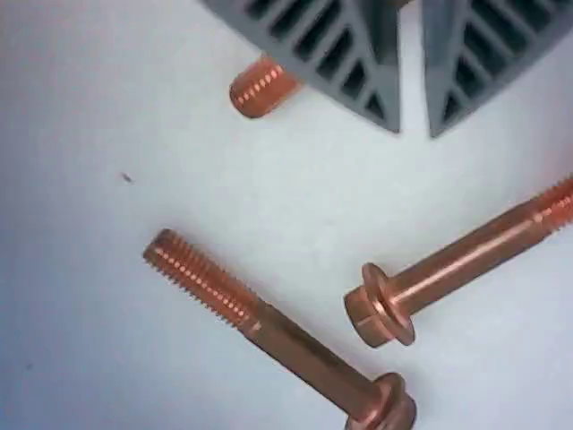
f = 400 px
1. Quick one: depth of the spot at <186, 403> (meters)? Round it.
0.16
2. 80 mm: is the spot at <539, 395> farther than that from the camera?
yes
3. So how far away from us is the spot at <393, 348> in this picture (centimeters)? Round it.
16
